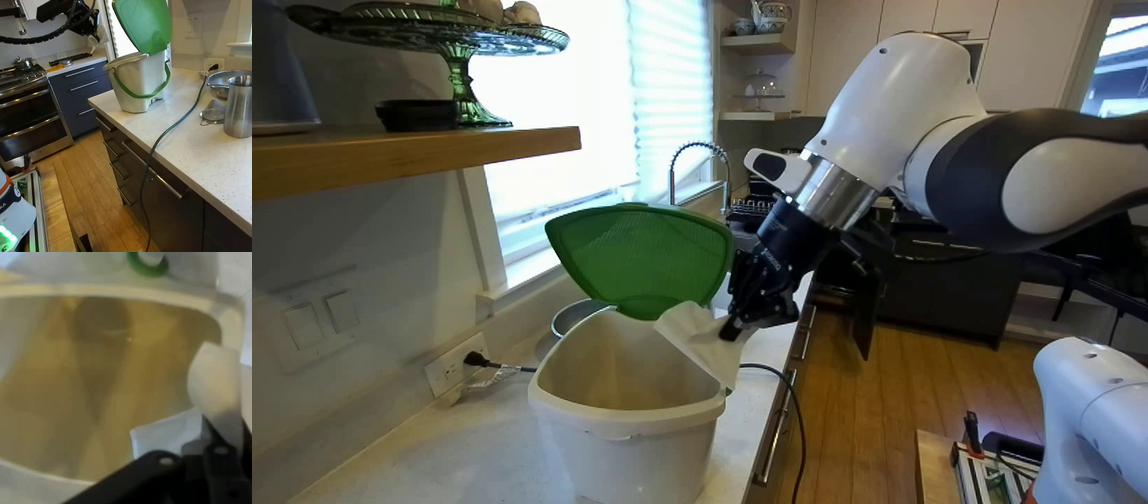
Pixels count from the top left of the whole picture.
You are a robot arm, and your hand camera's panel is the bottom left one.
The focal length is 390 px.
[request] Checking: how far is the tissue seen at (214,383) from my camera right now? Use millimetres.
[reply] approx. 154 mm
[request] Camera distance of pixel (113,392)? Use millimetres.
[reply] approx. 480 mm
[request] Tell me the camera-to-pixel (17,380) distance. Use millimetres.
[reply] approx. 436 mm
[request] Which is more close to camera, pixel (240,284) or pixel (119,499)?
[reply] pixel (119,499)
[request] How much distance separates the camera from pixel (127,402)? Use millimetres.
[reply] approx. 468 mm
